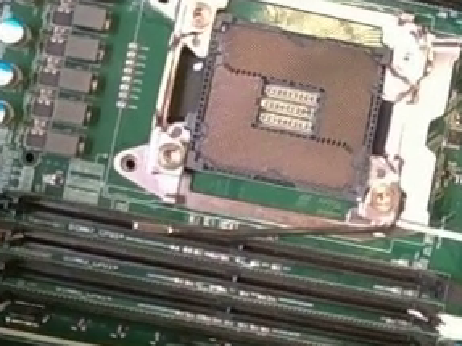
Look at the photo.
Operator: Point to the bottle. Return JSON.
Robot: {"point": null}
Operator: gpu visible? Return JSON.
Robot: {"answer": false}
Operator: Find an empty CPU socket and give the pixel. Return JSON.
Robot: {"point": [280, 108]}
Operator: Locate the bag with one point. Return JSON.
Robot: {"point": null}
